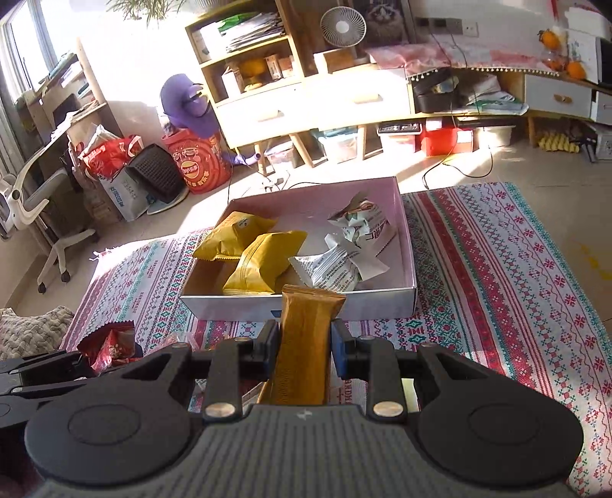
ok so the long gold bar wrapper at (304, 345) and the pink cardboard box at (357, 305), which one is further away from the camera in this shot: The pink cardboard box is deeper.
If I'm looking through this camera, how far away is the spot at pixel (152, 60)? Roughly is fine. Approximately 102 cm.
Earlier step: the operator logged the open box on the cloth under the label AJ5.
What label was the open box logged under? AJ5
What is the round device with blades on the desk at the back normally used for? Blowing air to cool people
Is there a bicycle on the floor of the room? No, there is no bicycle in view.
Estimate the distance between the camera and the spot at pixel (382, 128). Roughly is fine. Looks like 103 cm.
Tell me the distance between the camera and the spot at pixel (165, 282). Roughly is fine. Estimated at 40 cm.
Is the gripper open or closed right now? The gripper is partly closed, with its fingers on either side of a gold wrapper.
